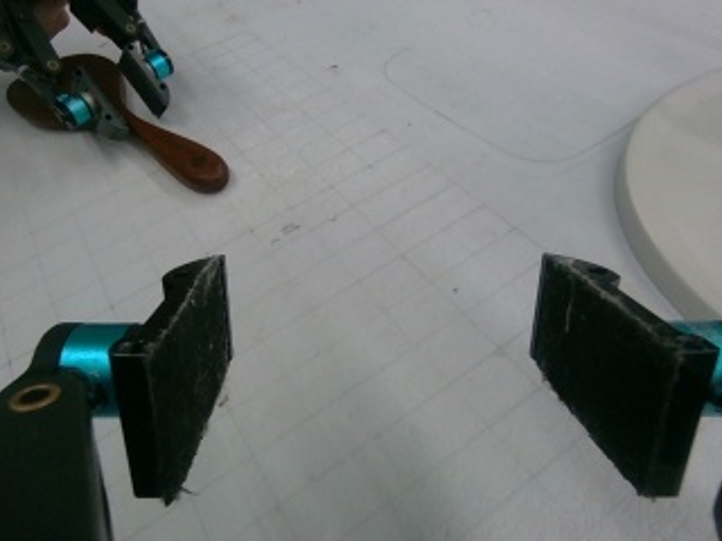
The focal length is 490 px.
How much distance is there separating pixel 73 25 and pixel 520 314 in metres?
0.456

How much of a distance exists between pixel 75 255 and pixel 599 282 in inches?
9.37

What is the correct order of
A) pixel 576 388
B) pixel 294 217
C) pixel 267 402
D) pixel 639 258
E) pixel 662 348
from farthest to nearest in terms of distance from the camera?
pixel 294 217 → pixel 639 258 → pixel 267 402 → pixel 576 388 → pixel 662 348

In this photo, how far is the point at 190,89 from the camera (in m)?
0.328

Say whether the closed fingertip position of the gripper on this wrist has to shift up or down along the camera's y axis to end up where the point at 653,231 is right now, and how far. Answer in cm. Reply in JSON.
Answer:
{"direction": "up", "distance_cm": 2.2}

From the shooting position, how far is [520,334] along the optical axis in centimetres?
18.8

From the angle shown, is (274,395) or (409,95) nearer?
(274,395)

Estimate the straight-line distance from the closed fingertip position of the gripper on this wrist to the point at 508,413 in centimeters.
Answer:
8.6

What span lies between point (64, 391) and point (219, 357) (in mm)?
46

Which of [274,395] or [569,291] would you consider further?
[274,395]

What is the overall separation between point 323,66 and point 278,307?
0.638 ft

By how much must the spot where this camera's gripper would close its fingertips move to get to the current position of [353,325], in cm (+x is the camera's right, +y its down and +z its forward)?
(-0.6, 1.6, 8.5)

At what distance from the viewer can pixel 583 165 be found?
0.242 meters

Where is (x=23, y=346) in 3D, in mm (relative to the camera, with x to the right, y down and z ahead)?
(-148, 33, 206)

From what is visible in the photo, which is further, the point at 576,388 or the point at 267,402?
the point at 267,402

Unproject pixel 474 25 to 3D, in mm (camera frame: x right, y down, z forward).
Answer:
(77, -167, 338)

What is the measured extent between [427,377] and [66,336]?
13.0 cm

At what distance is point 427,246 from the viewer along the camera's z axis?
220 mm

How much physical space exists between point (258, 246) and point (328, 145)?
0.078 meters

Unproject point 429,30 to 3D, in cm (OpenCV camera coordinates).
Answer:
(4.7, -16.6, 34.1)

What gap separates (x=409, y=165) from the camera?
0.255m

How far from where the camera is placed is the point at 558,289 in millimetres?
101

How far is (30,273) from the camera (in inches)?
9.19

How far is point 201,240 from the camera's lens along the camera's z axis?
0.773 feet

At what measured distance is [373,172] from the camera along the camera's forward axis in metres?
0.254

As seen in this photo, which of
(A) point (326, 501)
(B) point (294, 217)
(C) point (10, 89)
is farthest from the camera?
(C) point (10, 89)

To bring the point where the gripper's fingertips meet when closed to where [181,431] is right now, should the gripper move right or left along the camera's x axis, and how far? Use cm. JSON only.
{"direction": "left", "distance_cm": 3.2}
